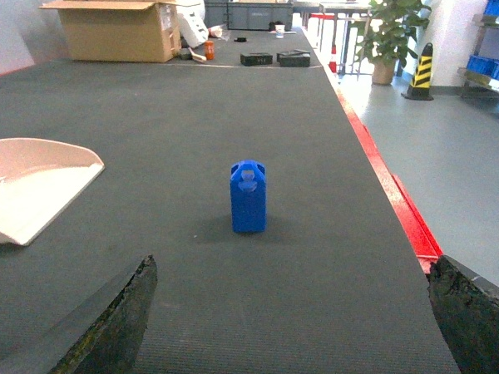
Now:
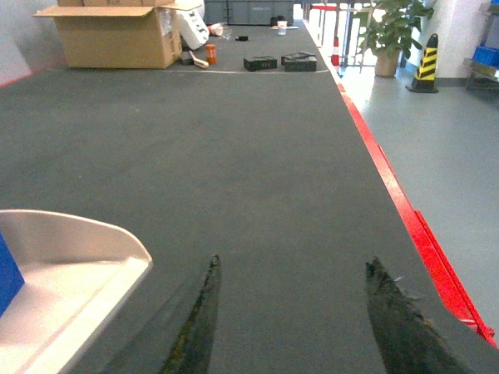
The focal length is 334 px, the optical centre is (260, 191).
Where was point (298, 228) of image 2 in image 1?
[281, 185]
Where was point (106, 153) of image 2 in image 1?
[104, 127]
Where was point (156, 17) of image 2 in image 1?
[157, 12]
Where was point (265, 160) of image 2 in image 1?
[255, 135]
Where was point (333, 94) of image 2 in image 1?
[325, 85]
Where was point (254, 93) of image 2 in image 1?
[248, 83]
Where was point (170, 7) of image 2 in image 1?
[170, 3]
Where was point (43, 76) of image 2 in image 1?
[46, 67]
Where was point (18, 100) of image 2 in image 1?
[21, 84]
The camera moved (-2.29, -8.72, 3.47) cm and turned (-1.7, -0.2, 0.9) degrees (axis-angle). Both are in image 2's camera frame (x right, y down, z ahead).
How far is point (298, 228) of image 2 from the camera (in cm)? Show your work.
In image 1: (281, 185)
Lens distortion: small
Without the rotation = (281, 185) rotated by (1.7, 0.2, -0.9) degrees = (282, 175)
Disparity in y = 175 - 228 = -53 px
Pixels from centre = 175 - 191 = -16 px
Depth = (focal length × move down - pixels from centre × move ahead) / disparity = (334 × (-8.72) - (-16) × 3.47) / (-53) = (-2912.48 - (-55.52)) / (-53) = -2856.96 / (-53) = 53.9 cm
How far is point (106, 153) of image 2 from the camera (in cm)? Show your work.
In image 1: (104, 127)
Lens distortion: small
Without the rotation = (104, 127) rotated by (1.7, 0.2, -0.9) degrees = (103, 119)
Disparity in y = 119 - 153 = -34 px
Pixels from centre = 119 - 191 = -72 px
Depth = (focal length × move down - pixels from centre × move ahead) / disparity = (334 × (-8.72) - (-72) × 3.47) / (-34) = (-2912.48 - (-249.84)) / (-34) = -2662.64 / (-34) = 78.3 cm
